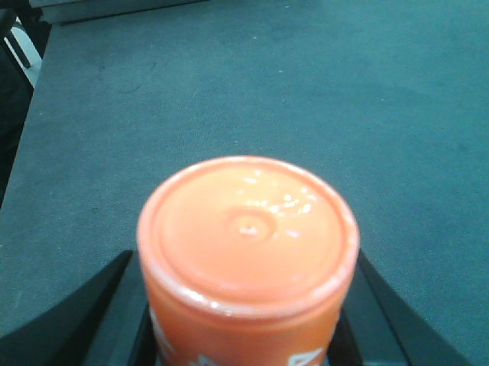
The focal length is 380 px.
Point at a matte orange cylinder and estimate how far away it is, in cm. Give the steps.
Position in the image: (248, 239)
Edge pixels: (140, 261), (355, 261)
Apparent size = 355 - 140 = 215 px
Physical size ~ 4.4 cm
Depth = focal length * physical size / apparent size = 380 * 4.4 / 215 = 7.8 cm
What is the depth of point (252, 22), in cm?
75.6
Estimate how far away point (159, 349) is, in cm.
9.1
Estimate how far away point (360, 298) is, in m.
0.085
